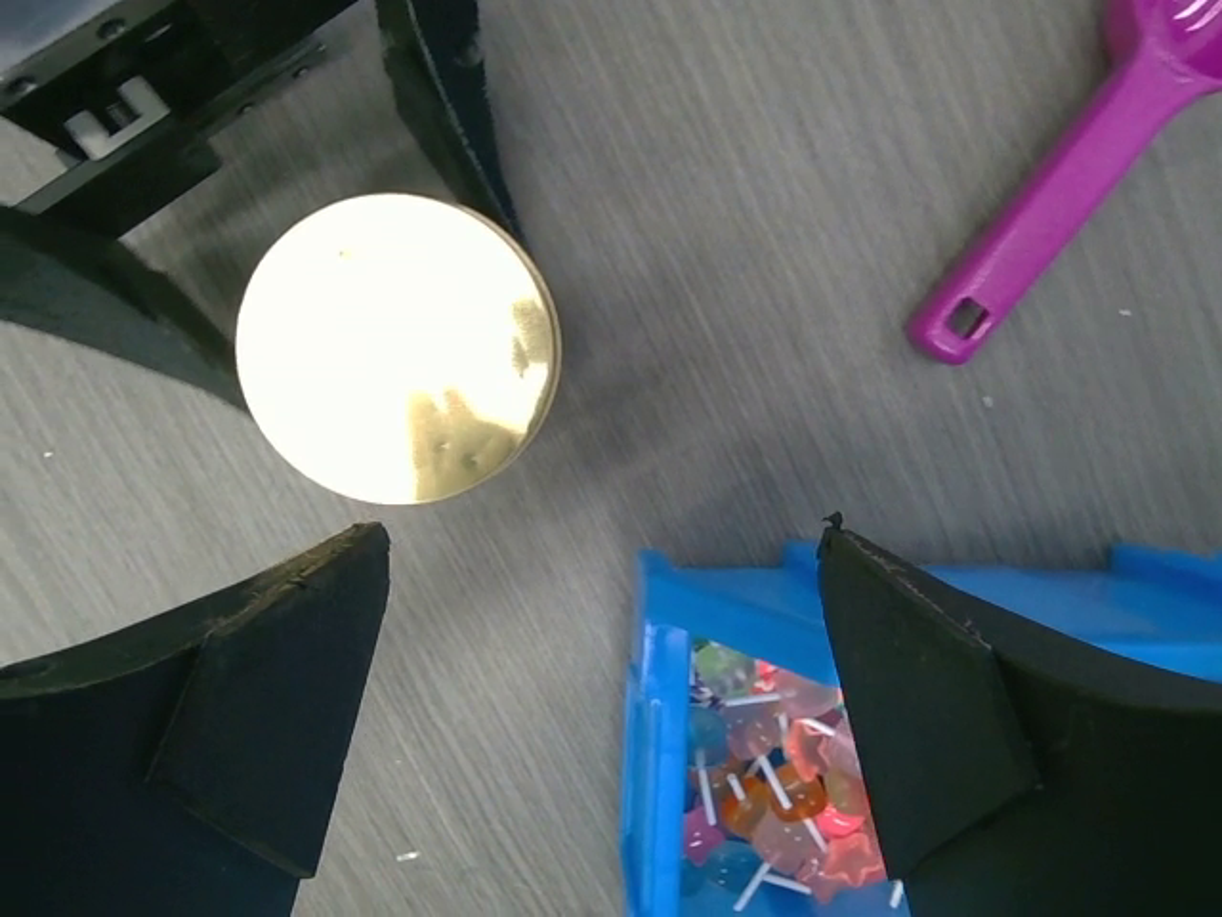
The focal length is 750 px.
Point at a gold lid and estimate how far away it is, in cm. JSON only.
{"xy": [401, 333], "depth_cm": 19.4}
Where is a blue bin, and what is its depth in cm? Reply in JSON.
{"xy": [1152, 610], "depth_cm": 23.3}
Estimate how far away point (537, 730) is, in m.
0.281
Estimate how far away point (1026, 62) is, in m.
0.269
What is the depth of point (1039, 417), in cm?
28.6
